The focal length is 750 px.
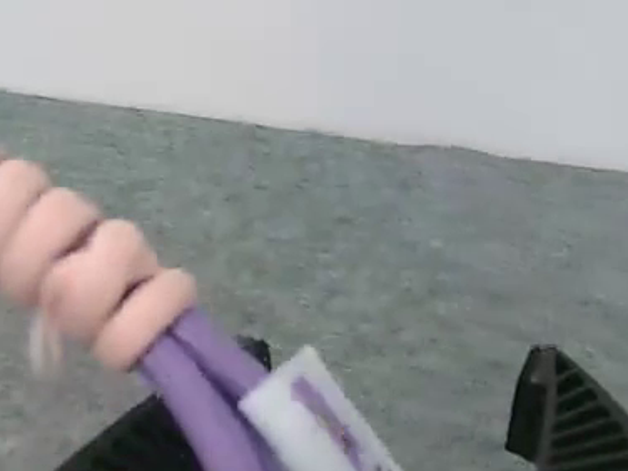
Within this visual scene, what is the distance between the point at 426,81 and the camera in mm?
497

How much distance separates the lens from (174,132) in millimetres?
500

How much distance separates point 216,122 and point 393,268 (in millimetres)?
178

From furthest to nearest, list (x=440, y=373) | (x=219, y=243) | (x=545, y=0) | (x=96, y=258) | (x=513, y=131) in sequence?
(x=513, y=131) > (x=545, y=0) > (x=219, y=243) > (x=440, y=373) > (x=96, y=258)

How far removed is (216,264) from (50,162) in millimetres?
134

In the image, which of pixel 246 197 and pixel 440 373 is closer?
pixel 440 373

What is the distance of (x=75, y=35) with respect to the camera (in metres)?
0.49

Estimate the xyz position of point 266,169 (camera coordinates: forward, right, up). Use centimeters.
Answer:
(47.9, -3.0, 4.2)

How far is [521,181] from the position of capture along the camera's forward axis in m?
0.50

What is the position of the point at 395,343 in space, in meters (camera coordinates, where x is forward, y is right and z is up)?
(0.370, 0.040, -0.053)

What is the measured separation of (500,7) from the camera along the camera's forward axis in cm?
46.4

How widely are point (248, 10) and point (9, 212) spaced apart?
0.41m

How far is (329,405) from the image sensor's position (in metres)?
0.10

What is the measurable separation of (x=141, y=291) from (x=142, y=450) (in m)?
0.02

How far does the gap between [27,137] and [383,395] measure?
283 millimetres

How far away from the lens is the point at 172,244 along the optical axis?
16.13 inches

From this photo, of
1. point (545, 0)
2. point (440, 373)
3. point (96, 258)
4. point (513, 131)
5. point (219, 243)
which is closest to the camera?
point (96, 258)

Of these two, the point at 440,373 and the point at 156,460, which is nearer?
the point at 156,460

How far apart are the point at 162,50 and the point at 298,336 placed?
0.766 feet

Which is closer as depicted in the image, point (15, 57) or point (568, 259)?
point (568, 259)

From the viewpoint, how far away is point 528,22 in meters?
0.47

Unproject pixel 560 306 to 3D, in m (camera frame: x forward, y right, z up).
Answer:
(0.405, 0.133, -0.038)

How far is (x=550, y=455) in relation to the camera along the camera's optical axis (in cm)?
10.1
